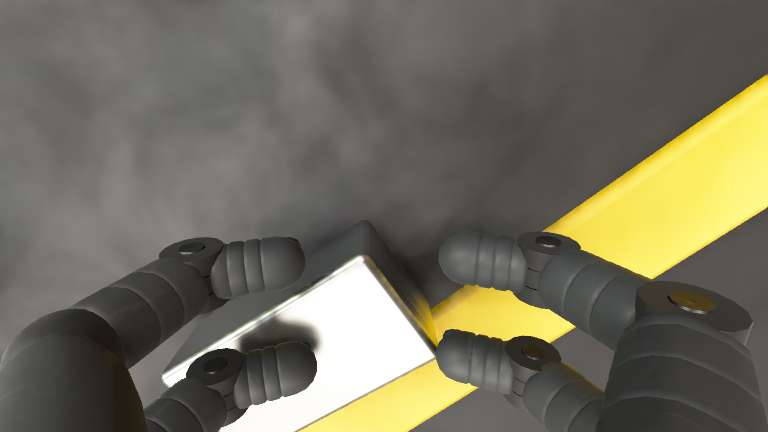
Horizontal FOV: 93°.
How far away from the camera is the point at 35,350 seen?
0.199ft

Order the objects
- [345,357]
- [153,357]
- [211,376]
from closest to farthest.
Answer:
[211,376]
[345,357]
[153,357]

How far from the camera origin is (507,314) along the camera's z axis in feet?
0.513

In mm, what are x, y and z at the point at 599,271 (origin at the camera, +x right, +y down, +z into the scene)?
(49, 13, 84)

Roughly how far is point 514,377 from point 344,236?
7.4 centimetres

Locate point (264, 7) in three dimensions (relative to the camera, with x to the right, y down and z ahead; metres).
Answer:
(-0.039, -0.067, 0.118)

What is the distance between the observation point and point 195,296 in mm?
91

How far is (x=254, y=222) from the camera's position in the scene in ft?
0.472

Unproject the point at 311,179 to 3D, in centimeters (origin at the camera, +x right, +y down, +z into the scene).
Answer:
(-2.7, -1.4, 13.8)

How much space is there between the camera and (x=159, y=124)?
0.428ft

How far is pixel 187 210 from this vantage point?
0.142 meters

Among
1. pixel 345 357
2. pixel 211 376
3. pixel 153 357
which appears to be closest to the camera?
pixel 211 376

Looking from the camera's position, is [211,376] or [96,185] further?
[96,185]

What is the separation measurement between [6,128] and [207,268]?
4.08 inches

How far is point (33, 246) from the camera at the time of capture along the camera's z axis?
14.5 centimetres

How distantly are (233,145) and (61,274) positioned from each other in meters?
0.093

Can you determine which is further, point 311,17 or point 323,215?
point 323,215

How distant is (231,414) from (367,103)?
108mm

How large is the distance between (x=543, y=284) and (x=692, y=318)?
0.031 metres

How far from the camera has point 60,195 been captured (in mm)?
138

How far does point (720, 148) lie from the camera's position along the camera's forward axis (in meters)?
0.133
